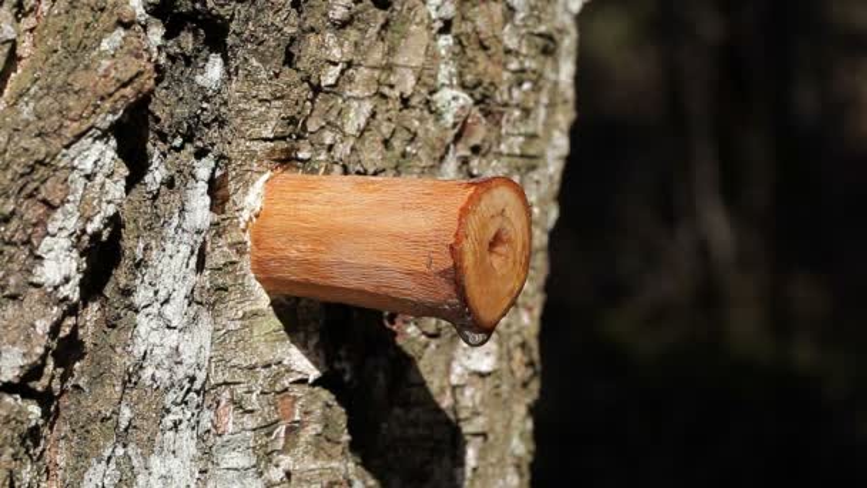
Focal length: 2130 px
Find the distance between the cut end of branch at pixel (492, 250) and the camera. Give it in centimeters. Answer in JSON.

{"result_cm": 36.9}

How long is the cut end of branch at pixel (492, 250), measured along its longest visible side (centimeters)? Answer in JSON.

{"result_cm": 2.7}

